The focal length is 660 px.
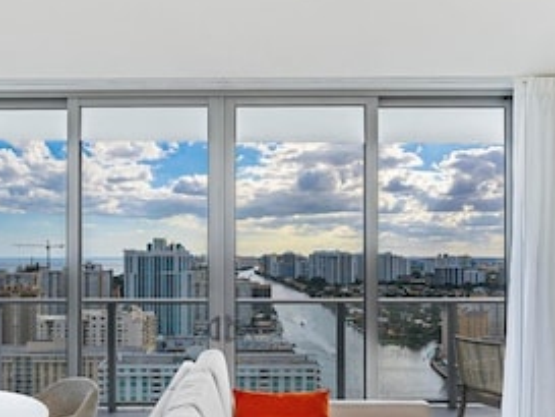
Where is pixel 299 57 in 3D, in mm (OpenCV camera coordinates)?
(119, -873, 4008)

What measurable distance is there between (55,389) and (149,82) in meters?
2.11

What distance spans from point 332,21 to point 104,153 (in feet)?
6.47

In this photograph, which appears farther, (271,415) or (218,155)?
(218,155)

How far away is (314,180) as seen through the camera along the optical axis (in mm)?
4711

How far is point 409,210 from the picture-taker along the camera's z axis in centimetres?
485

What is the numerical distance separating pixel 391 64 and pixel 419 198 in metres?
1.12

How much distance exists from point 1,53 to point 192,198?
1.53 metres

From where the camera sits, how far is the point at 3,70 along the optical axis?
13.6 ft

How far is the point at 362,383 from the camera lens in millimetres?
4574

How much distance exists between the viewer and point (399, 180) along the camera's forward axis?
487cm

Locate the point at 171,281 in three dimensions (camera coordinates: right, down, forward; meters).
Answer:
(-0.76, 0.52, 4.60)

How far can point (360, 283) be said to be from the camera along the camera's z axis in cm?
466

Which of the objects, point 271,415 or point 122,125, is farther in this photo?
point 122,125

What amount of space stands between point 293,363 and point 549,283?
1.78m

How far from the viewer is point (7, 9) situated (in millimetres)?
3158

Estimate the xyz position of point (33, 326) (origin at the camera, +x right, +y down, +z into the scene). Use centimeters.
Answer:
(-178, 86, 461)

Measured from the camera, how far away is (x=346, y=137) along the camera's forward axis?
4747mm

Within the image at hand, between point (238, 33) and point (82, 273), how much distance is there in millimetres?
2022

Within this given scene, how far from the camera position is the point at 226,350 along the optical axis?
448 cm
